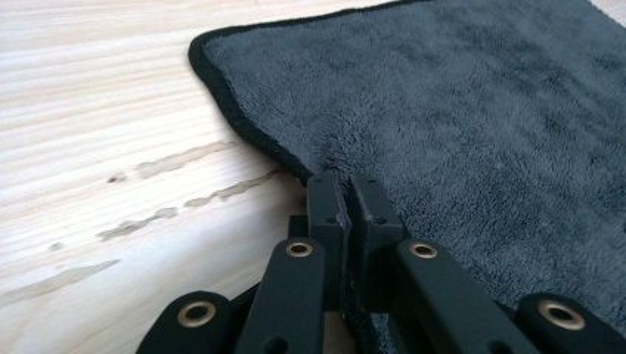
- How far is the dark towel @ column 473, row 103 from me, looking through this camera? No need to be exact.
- 8 inches
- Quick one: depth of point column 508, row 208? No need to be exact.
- 7 inches
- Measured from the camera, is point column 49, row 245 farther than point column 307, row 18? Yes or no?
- no
